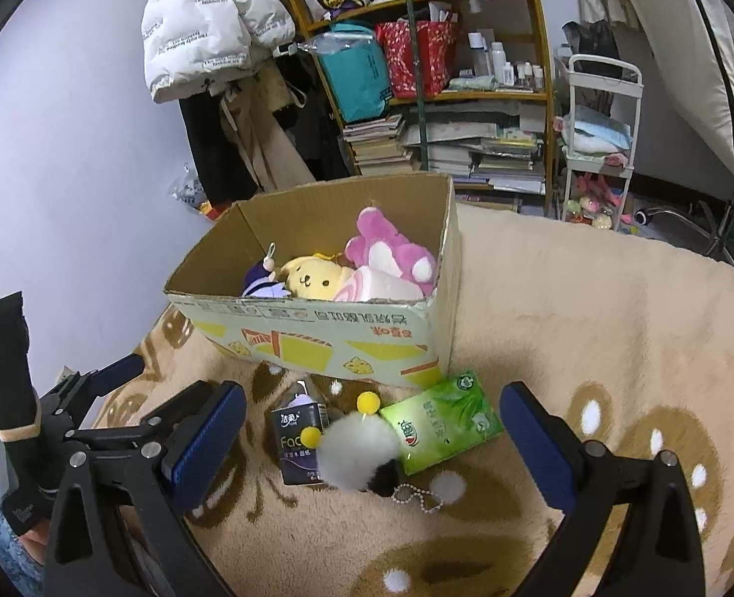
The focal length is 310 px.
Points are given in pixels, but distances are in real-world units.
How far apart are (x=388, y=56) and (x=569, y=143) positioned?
1.814ft

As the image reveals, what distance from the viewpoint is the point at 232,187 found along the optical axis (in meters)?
0.954

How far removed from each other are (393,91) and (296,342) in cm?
86.2

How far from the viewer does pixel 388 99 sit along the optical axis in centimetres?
79.4

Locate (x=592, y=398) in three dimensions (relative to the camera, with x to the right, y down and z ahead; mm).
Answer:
(181, 81, 188)

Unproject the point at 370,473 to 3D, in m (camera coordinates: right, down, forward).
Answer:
(0.002, 0.109, 0.169)

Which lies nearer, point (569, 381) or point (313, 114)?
point (569, 381)

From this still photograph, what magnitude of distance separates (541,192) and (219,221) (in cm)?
92.6

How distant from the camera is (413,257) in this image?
24.2 centimetres

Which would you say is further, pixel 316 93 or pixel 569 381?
pixel 316 93

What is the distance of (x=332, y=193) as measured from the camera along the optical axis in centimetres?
28.3

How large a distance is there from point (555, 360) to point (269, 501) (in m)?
0.272

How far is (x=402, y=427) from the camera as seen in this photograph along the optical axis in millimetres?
195

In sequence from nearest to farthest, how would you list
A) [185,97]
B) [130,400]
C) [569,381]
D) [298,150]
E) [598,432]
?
[598,432] < [569,381] < [130,400] < [185,97] < [298,150]

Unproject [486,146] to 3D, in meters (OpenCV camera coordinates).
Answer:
(0.370, -0.471, 0.815)

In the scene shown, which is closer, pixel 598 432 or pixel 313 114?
pixel 598 432

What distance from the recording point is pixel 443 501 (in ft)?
0.596

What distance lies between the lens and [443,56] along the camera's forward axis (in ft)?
2.109

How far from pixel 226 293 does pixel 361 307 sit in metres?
0.217

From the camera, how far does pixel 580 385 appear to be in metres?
0.199

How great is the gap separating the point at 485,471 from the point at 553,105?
892 mm

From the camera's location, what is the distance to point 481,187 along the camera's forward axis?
3.004 feet

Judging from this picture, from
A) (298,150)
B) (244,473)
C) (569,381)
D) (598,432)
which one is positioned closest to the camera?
(598,432)
